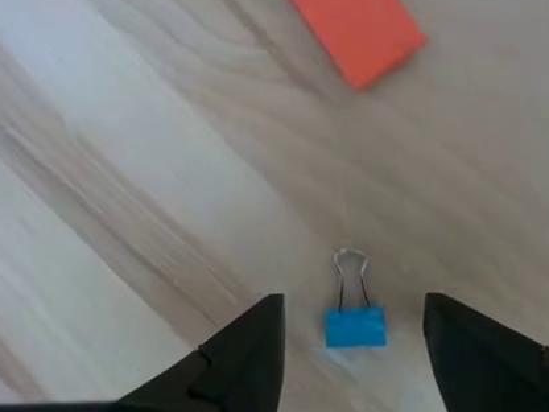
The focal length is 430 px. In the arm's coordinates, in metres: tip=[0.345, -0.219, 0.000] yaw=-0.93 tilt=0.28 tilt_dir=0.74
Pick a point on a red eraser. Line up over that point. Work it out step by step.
Red eraser: at (356, 33)
Where the gripper would land: (351, 307)
Error right in the picture ≈ 0.001 m
Error up in the picture ≈ 0.064 m
Picture right, in the arm's axes = (cos(yaw), sin(yaw)) = (cos(-0.93), sin(-0.93)) = (0.598, -0.802)
Picture up, in the arm's axes = (-sin(yaw), cos(yaw)) = (0.802, 0.598)
Move = error right * picture right + error up * picture up = 0.001 * (0.598, -0.802) + 0.064 * (0.802, 0.598) = (0.052, 0.037) m
New position = tip + move = (0.345, -0.219) + (0.052, 0.037) = (0.397, -0.182) m
Length of the move = sqrt(0.052^2 + 0.037^2) = 0.064 m
Lined up before the move (within 0.02 m)? 0.064 >= 0.02, so no
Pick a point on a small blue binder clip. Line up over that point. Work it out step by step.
Small blue binder clip: at (356, 325)
Where the gripper would land: (351, 307)
Error right in the picture ≈ 0.001 m
Error up in the picture ≈ -0.005 m
Picture right, in the arm's axes = (cos(yaw), sin(yaw)) = (cos(-0.93), sin(-0.93)) = (0.598, -0.802)
Picture up, in the arm's axes = (-sin(yaw), cos(yaw)) = (0.802, 0.598)
Move = error right * picture right + error up * picture up = 0.001 * (0.598, -0.802) + (-0.005) * (0.802, 0.598) = (-0.003, -0.004) m
New position = tip + move = (0.345, -0.219) + (-0.003, -0.004) = (0.342, -0.223) m
Length of the move = sqrt((-0.003)^2 + (-0.004)^2) = 0.005 m
Lined up before the move (within 0.02 m)? 0.005 < 0.02, so yes
